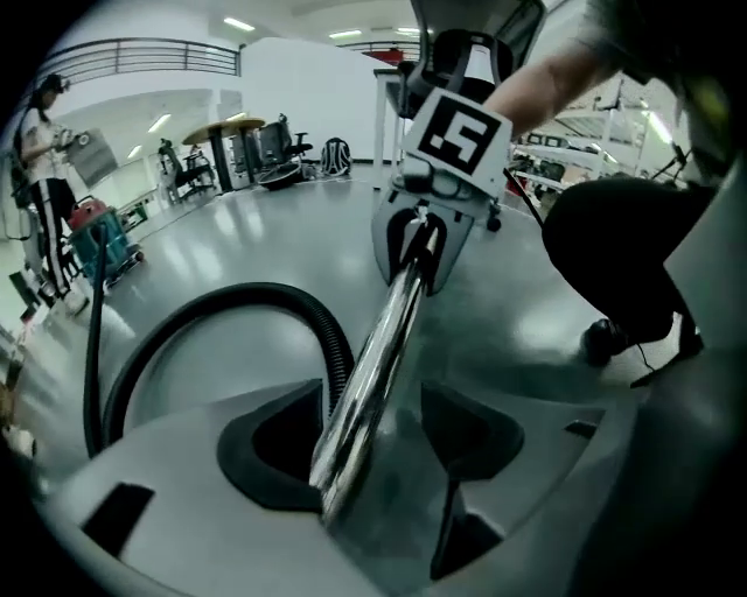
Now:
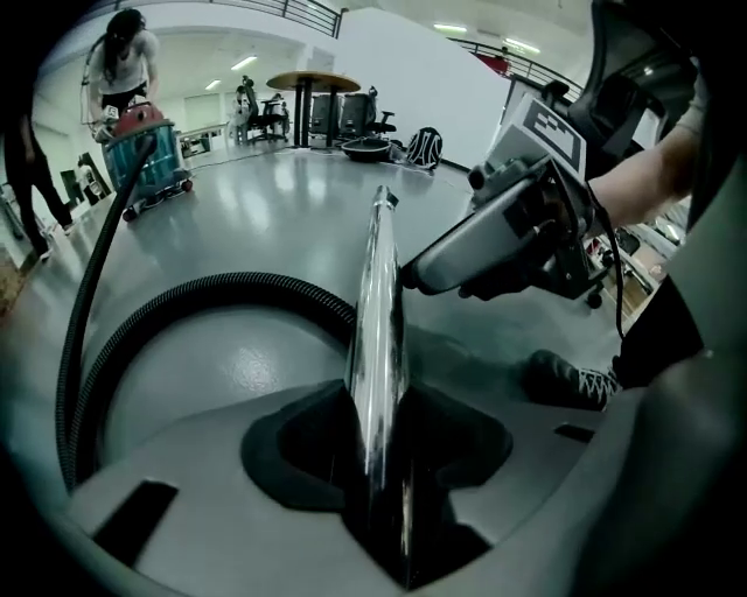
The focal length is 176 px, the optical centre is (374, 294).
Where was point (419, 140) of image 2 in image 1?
[327, 152]
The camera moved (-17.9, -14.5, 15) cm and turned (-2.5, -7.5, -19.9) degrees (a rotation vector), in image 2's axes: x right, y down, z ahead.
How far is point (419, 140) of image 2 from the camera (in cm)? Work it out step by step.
Same point in image 1: (327, 152)
Lens distortion: too large to triangulate
Depth ≈ 141.3 cm
